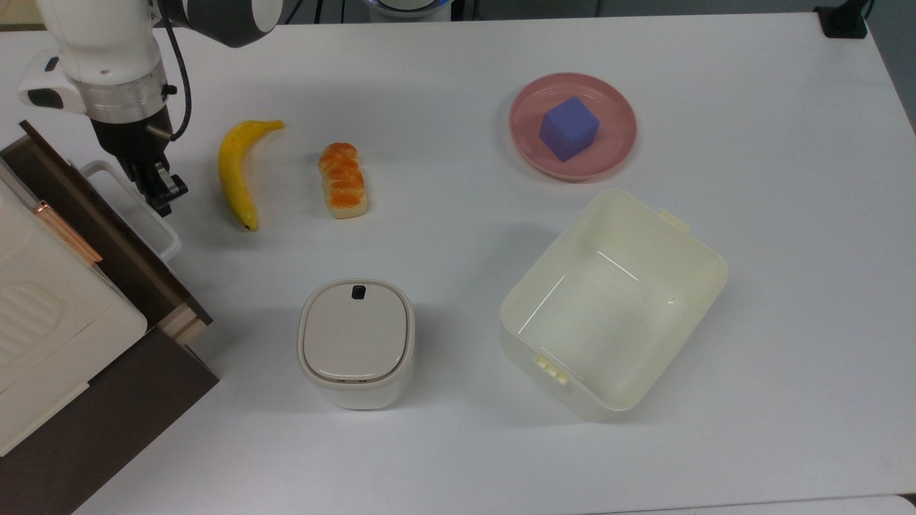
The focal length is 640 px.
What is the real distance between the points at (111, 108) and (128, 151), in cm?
6.3
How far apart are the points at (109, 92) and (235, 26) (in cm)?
13.0
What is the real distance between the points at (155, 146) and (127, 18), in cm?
15.2
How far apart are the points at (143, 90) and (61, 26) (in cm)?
8.6
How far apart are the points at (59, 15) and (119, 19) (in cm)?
4.4
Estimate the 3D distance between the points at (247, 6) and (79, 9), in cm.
13.4
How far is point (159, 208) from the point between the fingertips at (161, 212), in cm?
2.7
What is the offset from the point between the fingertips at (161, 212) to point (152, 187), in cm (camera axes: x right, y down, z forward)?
1.6, -2.4, -5.7
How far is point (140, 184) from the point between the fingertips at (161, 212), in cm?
7.6
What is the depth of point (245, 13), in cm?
58.3
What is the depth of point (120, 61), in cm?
57.2
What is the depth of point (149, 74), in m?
0.601
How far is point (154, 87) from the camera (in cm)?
61.4
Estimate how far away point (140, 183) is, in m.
0.718
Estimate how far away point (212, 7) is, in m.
0.574
